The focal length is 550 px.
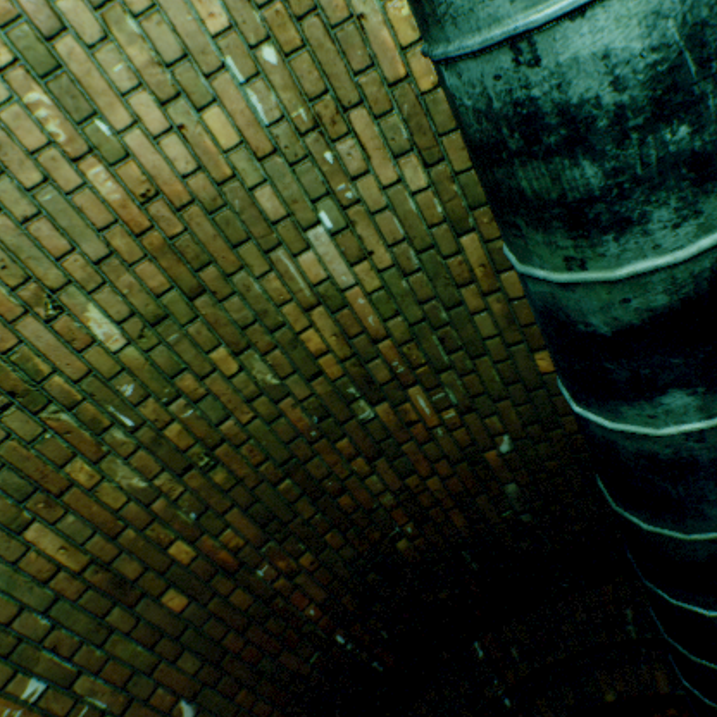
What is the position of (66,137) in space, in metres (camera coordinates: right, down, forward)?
(-1.00, -0.76, 2.03)

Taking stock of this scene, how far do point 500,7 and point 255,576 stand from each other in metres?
2.78

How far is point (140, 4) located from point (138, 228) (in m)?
0.73

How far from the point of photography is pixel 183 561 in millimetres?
2699

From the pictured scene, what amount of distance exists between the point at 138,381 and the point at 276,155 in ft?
3.59

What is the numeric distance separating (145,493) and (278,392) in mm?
742

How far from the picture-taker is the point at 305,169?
86.3 inches

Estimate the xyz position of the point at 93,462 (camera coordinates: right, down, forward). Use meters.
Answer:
(-1.10, 0.45, 2.40)

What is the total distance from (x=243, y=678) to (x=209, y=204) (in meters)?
2.46

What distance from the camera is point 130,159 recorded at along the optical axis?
210 cm

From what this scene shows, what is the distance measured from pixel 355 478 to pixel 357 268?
3.94 feet

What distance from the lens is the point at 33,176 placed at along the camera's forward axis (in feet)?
6.70

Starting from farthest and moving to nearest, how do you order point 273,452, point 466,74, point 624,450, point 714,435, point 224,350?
point 273,452
point 224,350
point 624,450
point 714,435
point 466,74

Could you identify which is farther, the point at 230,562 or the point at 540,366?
the point at 230,562

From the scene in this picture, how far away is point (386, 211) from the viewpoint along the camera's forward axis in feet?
7.46

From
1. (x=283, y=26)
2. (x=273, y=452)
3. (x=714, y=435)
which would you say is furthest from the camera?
(x=273, y=452)

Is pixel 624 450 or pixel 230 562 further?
pixel 230 562

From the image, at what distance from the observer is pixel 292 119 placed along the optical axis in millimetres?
2095

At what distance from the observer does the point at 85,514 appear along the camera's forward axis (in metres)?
2.41

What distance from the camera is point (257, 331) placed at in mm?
2503

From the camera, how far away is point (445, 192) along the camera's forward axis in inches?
86.7

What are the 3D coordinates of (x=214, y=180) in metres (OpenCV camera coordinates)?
(-0.54, -0.67, 2.18)

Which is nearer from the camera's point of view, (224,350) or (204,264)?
(204,264)
